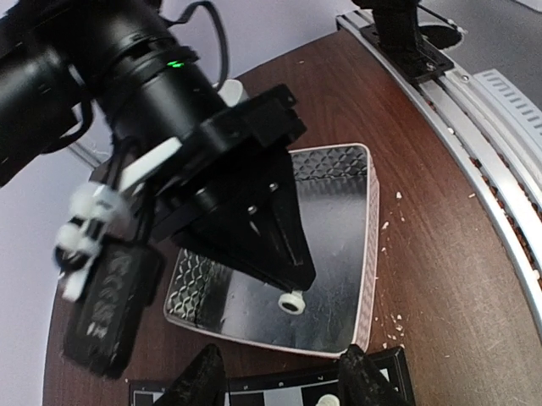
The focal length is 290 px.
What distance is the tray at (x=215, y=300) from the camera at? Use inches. Looks like 11 inches.
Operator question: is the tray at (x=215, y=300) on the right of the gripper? Nope.
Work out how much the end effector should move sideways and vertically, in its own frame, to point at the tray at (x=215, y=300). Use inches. It's 3 inches left and 4 inches down in the gripper's frame.
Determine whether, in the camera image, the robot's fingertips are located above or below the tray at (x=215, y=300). The robot's fingertips appear below the tray at (x=215, y=300) in the camera image.
